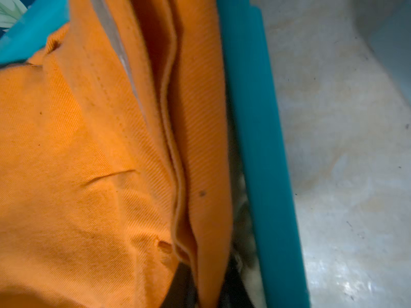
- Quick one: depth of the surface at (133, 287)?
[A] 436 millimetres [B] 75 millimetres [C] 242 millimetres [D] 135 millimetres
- [D]
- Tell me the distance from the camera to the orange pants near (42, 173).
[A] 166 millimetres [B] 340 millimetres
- [A]
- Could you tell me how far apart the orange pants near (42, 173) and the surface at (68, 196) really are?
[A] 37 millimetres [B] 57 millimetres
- [A]
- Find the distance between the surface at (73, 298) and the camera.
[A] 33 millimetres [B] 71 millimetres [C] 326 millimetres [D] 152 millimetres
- [D]
